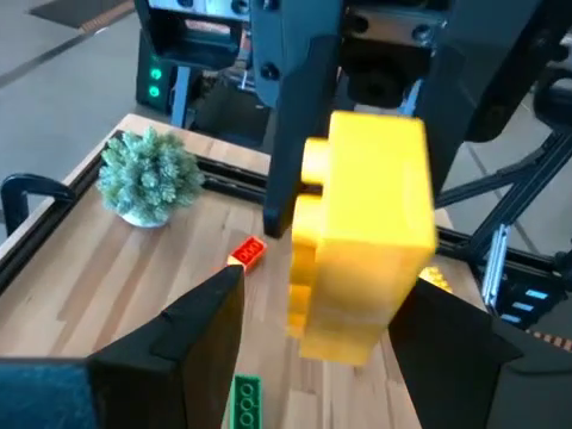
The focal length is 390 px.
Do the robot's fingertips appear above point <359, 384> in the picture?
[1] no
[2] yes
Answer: 2
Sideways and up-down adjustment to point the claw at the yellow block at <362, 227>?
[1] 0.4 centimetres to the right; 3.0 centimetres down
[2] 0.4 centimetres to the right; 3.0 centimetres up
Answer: 2
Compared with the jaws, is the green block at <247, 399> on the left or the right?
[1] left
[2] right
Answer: 1
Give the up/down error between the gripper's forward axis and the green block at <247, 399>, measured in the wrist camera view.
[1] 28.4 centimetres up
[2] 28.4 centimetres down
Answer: 2
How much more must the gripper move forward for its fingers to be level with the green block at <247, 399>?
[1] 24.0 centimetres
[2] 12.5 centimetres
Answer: 1
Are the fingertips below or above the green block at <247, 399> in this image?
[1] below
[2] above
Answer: 2
